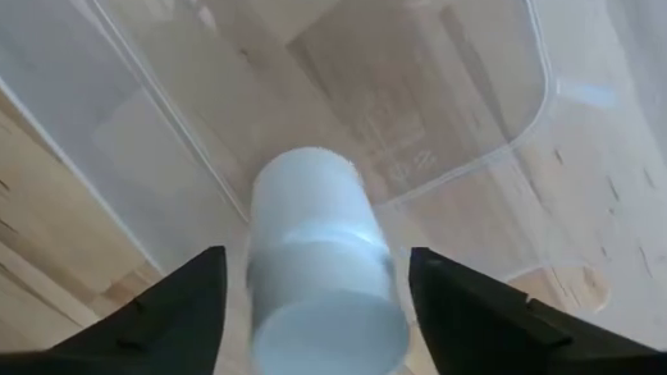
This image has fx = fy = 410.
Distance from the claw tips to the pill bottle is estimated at 0.8 inches.
